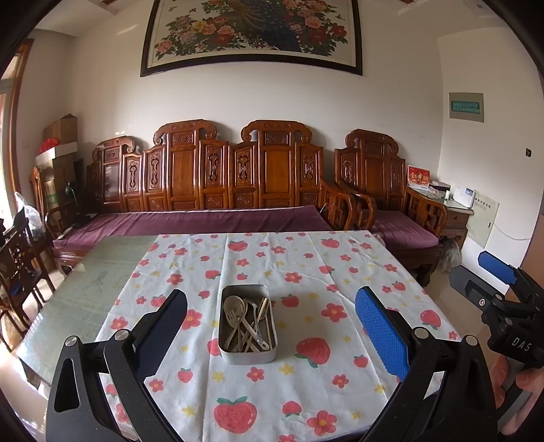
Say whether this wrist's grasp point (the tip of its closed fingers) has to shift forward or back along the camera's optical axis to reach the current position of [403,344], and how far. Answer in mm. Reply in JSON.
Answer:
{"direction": "back", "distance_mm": 68}

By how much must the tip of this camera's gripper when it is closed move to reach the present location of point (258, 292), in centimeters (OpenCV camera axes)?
(-3.5, 13.2, 42.3)

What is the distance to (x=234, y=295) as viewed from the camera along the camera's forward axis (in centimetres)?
54.8

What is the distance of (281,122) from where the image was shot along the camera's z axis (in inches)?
54.85

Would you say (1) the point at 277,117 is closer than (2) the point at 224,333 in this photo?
No

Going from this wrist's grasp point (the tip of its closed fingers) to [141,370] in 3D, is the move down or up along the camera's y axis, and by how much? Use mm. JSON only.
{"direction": "down", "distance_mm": 20}

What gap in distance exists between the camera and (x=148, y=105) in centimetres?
125.3

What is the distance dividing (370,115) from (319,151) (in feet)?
1.949

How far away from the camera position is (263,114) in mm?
1394

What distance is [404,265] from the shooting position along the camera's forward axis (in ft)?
3.726

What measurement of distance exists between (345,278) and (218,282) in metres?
0.412

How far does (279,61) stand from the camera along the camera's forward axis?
1193 mm

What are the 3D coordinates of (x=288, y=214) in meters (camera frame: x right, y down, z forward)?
(0.114, -0.115, 1.421)

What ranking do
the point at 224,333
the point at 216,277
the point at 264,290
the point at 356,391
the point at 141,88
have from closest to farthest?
the point at 356,391, the point at 224,333, the point at 264,290, the point at 216,277, the point at 141,88

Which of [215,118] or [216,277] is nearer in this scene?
[216,277]

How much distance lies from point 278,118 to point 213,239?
1.082m

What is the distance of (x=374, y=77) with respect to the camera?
1.258m

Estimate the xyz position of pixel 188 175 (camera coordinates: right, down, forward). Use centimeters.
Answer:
(-62.5, -42.1, 144.7)

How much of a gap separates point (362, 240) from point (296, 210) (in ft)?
2.172

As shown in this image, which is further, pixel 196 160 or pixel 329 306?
pixel 196 160

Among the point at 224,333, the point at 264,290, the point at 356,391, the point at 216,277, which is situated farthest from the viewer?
the point at 216,277

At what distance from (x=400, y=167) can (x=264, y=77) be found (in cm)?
135.5

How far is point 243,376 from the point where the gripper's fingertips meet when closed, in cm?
35.2

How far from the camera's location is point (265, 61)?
3.899 ft

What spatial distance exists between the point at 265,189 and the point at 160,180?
82.6 cm

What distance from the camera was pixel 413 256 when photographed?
3.666 ft

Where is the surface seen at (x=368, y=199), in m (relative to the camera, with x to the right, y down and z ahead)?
(0.534, -0.175, 1.056)
